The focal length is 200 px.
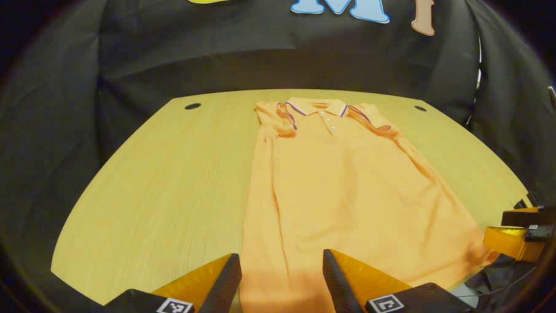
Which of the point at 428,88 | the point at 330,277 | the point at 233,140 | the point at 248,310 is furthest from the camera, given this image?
the point at 428,88

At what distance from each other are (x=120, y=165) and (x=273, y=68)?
66.2 centimetres

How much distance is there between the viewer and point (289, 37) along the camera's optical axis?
2.073 ft

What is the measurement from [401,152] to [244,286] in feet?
1.325

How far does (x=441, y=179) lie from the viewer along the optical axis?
288 mm

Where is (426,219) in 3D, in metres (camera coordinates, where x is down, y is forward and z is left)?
(0.104, 0.219, -0.225)

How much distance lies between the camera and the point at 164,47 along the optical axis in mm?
622

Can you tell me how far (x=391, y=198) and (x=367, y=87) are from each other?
704 millimetres

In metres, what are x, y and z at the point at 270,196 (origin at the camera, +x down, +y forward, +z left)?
(0.066, 0.281, 0.012)

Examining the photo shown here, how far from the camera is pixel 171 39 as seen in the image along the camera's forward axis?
1.974 ft

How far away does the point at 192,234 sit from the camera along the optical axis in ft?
0.749

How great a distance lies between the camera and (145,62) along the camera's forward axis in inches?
25.53

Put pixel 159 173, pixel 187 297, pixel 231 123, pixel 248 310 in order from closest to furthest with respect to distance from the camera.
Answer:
pixel 187 297 → pixel 248 310 → pixel 159 173 → pixel 231 123

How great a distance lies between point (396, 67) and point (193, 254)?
1.012 metres

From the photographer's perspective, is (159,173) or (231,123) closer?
(159,173)

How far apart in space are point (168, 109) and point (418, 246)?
0.834 meters

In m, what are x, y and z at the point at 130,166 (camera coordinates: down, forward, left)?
(0.019, 0.362, 0.342)

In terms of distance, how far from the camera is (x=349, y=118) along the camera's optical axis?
510 mm

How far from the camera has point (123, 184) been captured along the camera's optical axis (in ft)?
1.021

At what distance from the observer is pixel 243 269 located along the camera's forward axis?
186mm

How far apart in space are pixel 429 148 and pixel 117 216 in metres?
0.703

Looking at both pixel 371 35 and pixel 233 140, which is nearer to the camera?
pixel 233 140

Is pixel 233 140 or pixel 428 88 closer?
pixel 233 140
